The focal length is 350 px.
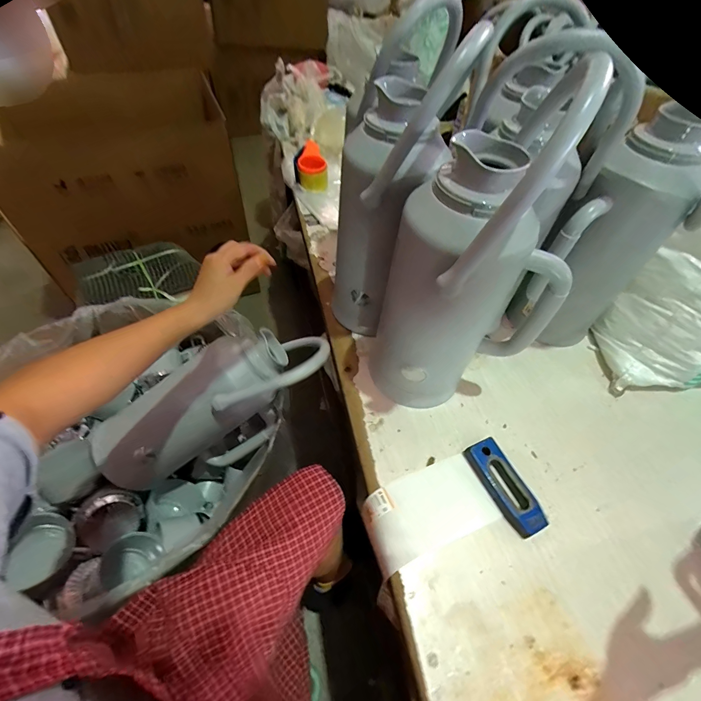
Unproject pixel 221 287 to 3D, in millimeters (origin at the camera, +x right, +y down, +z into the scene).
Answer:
(-174, -85, 469)

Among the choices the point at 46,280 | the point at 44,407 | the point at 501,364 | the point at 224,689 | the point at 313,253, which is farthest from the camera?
the point at 46,280

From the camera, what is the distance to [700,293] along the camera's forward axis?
59.7 cm

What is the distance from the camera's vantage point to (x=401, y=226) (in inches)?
17.67

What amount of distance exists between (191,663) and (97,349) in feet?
1.239

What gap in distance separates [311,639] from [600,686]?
796 millimetres

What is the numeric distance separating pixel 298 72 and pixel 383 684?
2350 millimetres

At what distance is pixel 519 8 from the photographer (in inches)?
22.52

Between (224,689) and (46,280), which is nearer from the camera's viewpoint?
(224,689)

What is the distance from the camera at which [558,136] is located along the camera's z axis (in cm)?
27.1

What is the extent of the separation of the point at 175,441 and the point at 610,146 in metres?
0.838

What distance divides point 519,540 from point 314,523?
296 millimetres

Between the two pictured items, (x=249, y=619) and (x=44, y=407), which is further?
(x=249, y=619)

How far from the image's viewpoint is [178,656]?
1.311ft

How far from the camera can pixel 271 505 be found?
1.549 feet

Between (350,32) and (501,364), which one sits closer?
(501,364)

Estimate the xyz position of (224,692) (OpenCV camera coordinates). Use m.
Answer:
(-0.149, 0.403, 0.411)

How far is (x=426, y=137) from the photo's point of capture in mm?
461

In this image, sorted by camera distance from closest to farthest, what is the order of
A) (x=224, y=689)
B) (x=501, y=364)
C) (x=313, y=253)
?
(x=224, y=689)
(x=501, y=364)
(x=313, y=253)

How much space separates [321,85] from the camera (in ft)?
4.983

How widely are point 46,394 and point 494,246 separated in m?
0.484

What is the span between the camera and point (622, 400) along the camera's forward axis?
2.172 feet

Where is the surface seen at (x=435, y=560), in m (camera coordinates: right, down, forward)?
(0.116, 0.285, 0.474)
